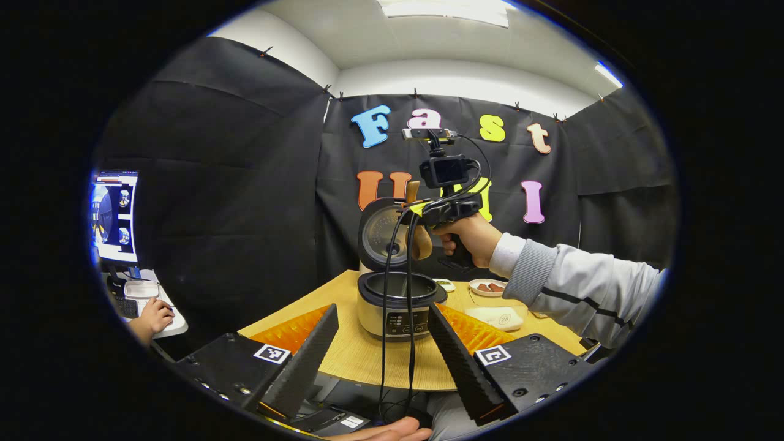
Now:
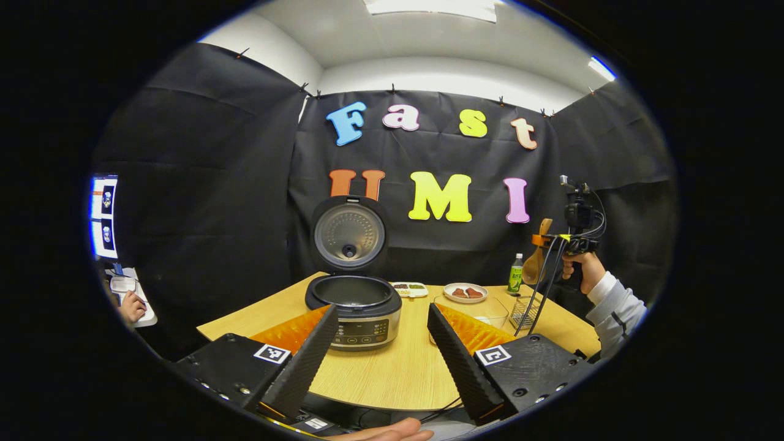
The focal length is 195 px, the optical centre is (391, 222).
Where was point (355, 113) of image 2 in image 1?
[380, 116]
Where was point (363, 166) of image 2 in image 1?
[390, 168]
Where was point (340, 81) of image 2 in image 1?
[359, 83]
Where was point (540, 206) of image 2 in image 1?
[554, 207]
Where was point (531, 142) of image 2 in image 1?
[545, 146]
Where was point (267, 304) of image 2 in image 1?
[307, 302]
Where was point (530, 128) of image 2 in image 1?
[545, 133]
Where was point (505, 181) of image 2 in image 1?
[522, 184]
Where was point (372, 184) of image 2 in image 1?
[399, 185]
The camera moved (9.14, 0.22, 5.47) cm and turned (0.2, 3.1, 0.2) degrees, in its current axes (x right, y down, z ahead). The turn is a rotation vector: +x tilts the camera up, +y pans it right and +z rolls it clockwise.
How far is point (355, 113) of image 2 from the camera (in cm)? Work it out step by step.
Same point in image 1: (380, 116)
Lens distortion: too large to triangulate
Depth by eye ≈ 104.9 cm
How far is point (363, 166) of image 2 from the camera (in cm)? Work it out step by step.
Same point in image 1: (390, 168)
Lens distortion: too large to triangulate
Depth by eye ≈ 104.0 cm
